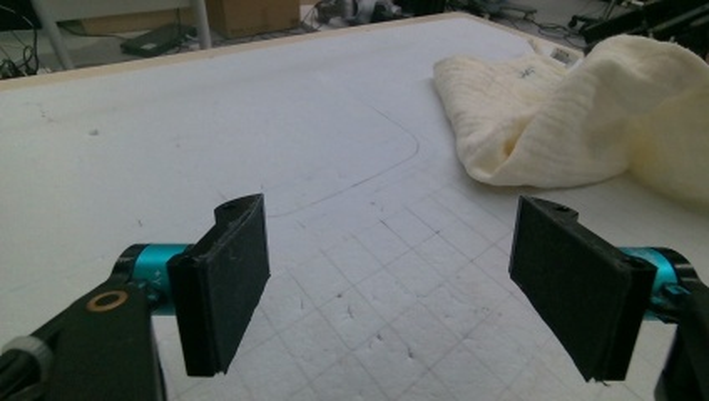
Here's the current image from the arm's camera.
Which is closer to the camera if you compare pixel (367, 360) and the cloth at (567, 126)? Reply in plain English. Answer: pixel (367, 360)
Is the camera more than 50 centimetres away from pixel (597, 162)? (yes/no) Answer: no
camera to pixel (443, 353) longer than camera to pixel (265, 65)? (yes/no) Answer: no
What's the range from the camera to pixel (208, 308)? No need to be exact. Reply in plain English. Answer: The camera is 7 centimetres from pixel (208, 308).
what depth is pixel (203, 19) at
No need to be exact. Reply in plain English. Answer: About 166 centimetres.
